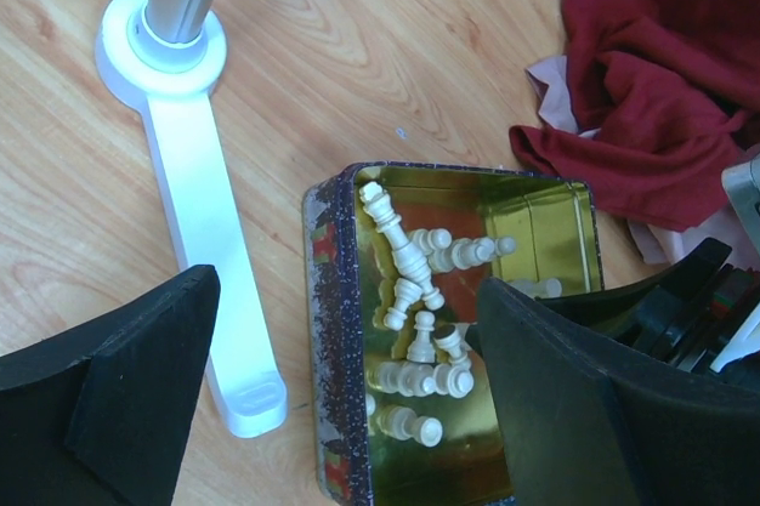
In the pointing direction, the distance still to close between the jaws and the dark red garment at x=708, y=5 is 29.5 cm.
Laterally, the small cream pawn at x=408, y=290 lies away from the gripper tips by 3.3 cm to the right.
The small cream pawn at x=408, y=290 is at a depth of 28.9 cm.
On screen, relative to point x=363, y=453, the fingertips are higher.
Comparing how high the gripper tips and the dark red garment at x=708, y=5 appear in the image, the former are lower.
